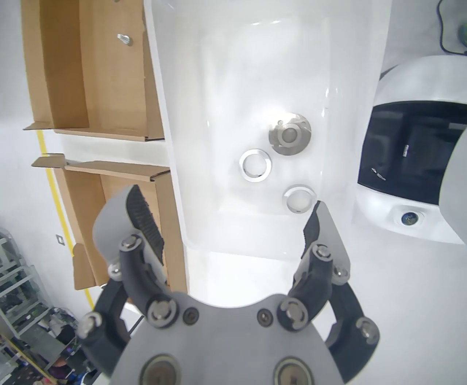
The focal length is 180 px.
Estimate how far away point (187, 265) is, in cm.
39.1
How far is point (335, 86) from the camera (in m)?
0.21
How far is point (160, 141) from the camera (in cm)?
30.9
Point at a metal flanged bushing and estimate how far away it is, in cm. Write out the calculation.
Location: (250, 177)
Endpoints: (255, 148), (255, 182)
Size in the image = 182 - 148 = 34 px
True size ≈ 5.0 cm
Depth = focal length * true size / size in the image = 180 * 5.0 / 34 = 26.5 cm
